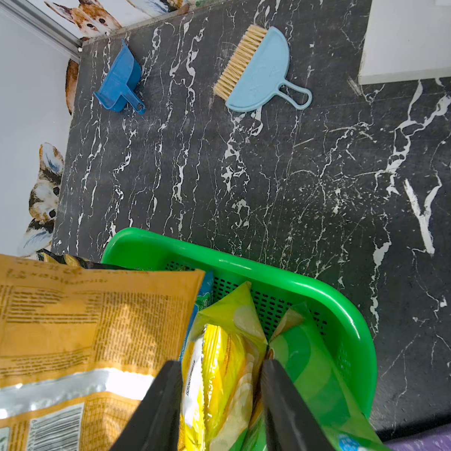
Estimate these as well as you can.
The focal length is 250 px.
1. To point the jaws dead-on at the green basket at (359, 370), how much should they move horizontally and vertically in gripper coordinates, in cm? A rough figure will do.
right 12, down 11
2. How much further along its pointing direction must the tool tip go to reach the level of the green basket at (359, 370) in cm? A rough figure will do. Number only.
8
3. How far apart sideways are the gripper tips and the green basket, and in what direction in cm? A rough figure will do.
right 12
